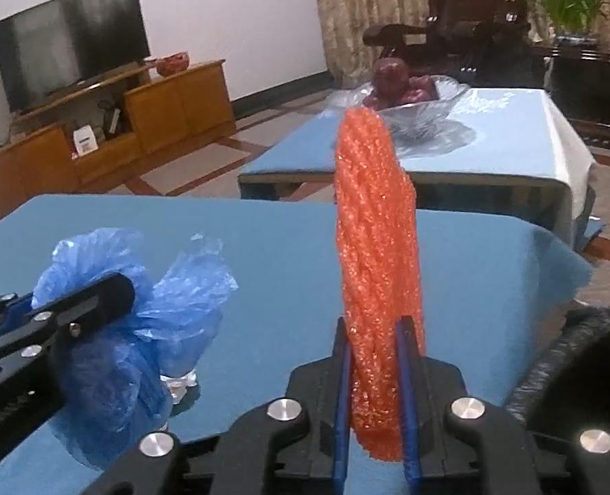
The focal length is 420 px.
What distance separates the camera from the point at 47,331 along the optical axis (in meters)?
0.112

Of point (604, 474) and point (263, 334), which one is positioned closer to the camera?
point (604, 474)

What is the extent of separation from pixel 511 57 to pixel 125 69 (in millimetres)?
2574

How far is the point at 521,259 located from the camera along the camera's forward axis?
382mm

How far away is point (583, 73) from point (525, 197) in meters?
1.717

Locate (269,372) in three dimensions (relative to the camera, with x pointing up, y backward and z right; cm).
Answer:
(-10.4, -33.9, -3.2)

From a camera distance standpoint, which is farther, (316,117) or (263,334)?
(316,117)

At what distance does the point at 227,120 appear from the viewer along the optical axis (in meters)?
3.080

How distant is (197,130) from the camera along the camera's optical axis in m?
2.943

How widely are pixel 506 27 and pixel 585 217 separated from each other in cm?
165.3

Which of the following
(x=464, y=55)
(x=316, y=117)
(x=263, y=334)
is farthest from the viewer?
(x=464, y=55)

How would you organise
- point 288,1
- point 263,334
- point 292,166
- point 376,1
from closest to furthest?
point 263,334 < point 292,166 < point 376,1 < point 288,1

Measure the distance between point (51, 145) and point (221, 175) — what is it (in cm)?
121.7

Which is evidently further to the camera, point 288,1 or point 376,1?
point 288,1

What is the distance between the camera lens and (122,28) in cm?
247.4

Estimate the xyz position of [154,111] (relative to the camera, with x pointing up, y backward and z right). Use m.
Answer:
(0.921, -2.698, -1.085)

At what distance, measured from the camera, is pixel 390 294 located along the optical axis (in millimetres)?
116

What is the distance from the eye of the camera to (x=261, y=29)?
3346 millimetres

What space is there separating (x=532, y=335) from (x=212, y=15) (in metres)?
3.480

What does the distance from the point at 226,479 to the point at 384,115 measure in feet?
2.140

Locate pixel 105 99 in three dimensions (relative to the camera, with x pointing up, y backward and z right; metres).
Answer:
(1.031, -2.670, -1.490)

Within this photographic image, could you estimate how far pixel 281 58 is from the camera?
357.5 cm

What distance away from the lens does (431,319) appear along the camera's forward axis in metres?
0.345
